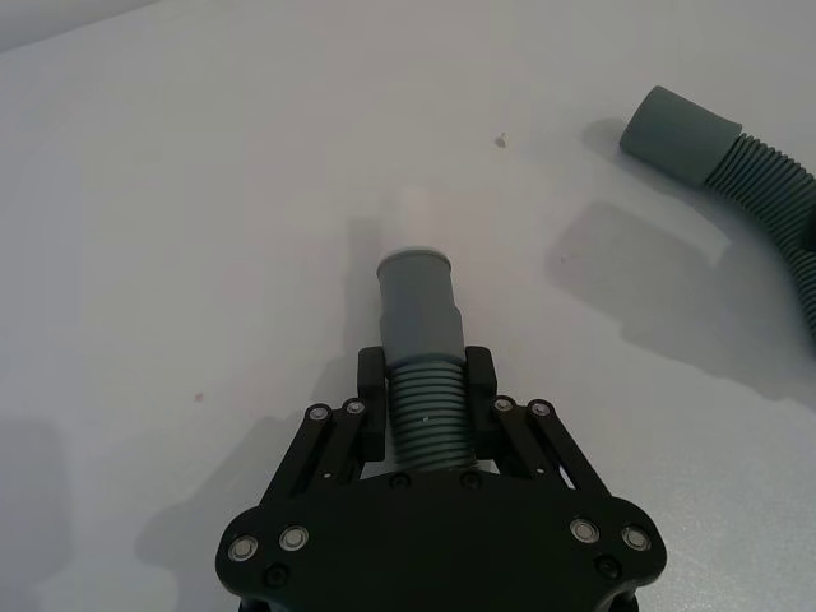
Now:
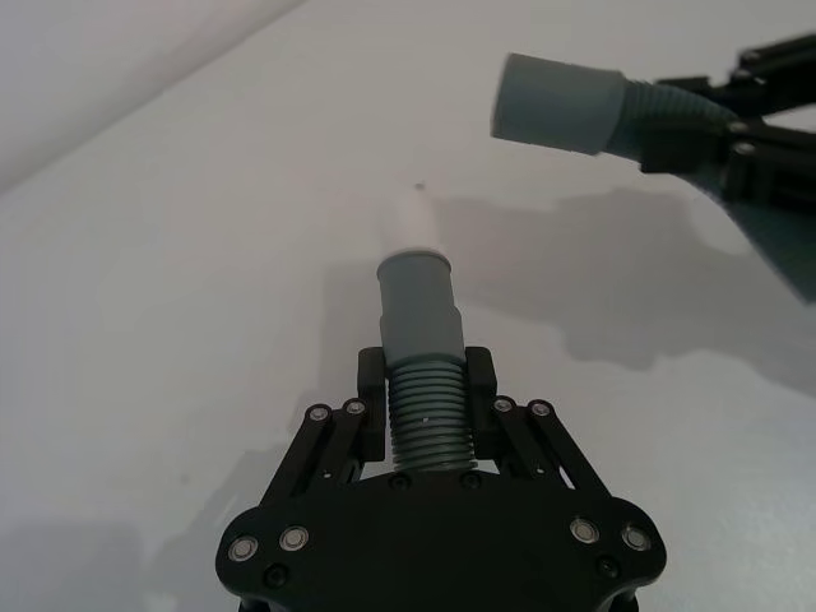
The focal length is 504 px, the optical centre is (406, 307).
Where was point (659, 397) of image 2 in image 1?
[730, 415]
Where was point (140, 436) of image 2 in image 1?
[159, 340]
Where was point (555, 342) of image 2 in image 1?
[629, 335]
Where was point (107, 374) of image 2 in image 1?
[131, 264]
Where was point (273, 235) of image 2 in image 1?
[338, 157]
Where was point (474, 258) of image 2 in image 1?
[555, 229]
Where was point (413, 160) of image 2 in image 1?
[501, 114]
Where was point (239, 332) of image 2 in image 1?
[286, 251]
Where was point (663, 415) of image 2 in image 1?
[731, 435]
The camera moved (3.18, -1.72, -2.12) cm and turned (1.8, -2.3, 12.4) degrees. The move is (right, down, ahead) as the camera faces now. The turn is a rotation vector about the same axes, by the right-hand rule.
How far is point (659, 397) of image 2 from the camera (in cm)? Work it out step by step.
Same point in image 1: (730, 415)
Lens distortion: small
Corrected for the turn = (730, 415) rotated by (-1.8, 2.3, -12.4) degrees = (779, 358)
Disparity in x = 779 − 659 = 120 px
Pixels from centre = 779 − 406 = 373 px
Depth = (focal length × move right − pixels from centre × move ahead) ÷ disparity = (504 × 3.18 − 373 × (-2.12)) ÷ 120 = (1602.72 − (-790.76)) ÷ 120 = 2393.48 ÷ 120 = 19.9 cm
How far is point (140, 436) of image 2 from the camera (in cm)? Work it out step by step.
Same point in image 1: (159, 340)
Lens distortion: small
Corrected for the turn = (159, 340) rotated by (-1.8, 2.3, -12.4) degrees = (197, 405)
Disparity in x = 197 − 140 = 57 px
Pixels from centre = 197 − 406 = -209 px
Depth = (focal length × move right − pixels from centre × move ahead) ÷ disparity = (504 × 3.18 − (-209) × (-2.12)) ÷ 57 = (1602.72 − 443.08) ÷ 57 = 1159.64 ÷ 57 = 20.3 cm
